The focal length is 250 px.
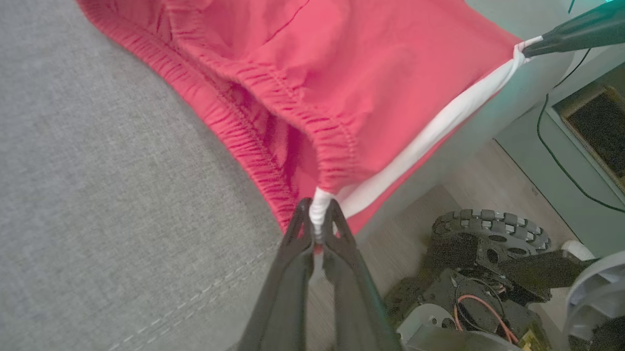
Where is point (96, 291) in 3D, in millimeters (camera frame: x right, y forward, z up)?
(-99, 112, -53)

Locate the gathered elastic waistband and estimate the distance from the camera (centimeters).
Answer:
[244,135], 13.0 centimeters

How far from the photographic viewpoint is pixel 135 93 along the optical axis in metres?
0.137

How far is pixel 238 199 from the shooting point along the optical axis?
0.144m

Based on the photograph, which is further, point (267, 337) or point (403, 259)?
point (403, 259)

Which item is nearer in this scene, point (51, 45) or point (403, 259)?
point (51, 45)

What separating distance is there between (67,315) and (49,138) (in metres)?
0.082

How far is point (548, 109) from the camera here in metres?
0.632

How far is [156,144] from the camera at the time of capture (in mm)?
134

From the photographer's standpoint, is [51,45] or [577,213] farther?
[577,213]

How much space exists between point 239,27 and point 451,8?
21.4 cm

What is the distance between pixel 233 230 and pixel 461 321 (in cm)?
41.1

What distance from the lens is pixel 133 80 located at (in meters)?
0.138

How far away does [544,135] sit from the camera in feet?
2.198

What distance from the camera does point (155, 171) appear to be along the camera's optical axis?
0.131m

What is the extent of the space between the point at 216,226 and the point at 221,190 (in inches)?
0.79

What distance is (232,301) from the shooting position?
138 mm

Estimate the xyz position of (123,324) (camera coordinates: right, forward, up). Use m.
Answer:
(-0.089, 0.114, -0.070)
